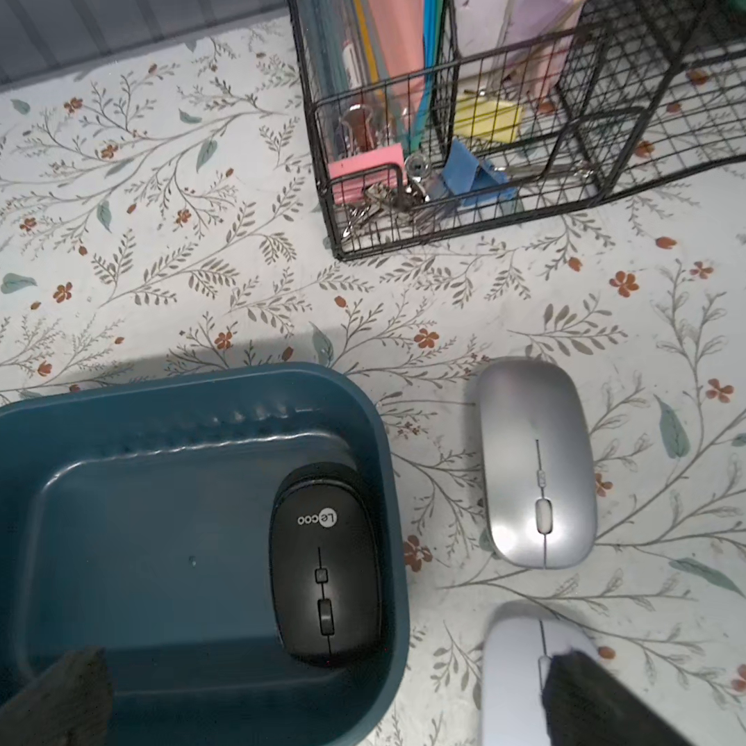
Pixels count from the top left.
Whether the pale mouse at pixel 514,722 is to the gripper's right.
Yes
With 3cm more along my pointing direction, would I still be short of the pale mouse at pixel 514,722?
Yes
